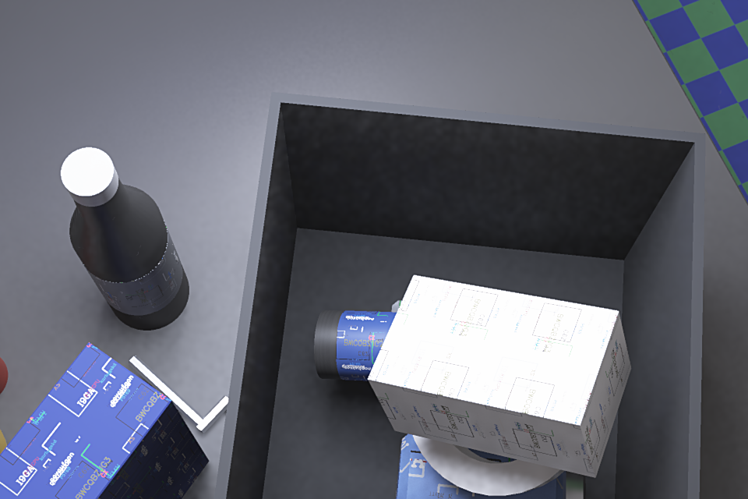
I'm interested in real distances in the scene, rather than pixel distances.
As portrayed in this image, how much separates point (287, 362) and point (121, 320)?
125mm

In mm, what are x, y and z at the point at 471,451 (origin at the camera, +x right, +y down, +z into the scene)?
(62, 129, 823)

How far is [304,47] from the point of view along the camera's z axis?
1029mm

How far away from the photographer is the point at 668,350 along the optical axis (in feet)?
2.558

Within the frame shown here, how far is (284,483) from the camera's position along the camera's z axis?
91.1 cm

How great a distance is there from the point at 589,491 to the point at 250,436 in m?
0.266

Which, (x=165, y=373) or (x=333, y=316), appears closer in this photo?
(x=333, y=316)

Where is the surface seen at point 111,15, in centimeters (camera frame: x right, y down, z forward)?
(-21.1, -18.8, 103.7)

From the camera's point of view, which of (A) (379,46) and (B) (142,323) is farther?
(A) (379,46)

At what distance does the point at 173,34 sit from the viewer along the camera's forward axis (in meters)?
1.032

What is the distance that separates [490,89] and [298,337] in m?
0.252

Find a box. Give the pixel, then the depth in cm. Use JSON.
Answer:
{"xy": [503, 373], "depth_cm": 71.0}

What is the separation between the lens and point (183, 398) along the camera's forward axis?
0.930 metres

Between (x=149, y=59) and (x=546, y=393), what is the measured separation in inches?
19.04

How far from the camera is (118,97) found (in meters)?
1.013

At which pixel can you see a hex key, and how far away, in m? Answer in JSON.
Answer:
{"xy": [178, 399], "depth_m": 0.926}

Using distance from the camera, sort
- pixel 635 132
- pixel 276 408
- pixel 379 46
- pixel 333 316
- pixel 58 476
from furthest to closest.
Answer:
pixel 379 46, pixel 276 408, pixel 333 316, pixel 635 132, pixel 58 476

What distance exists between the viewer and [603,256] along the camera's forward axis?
3.172 feet

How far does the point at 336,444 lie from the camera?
921mm
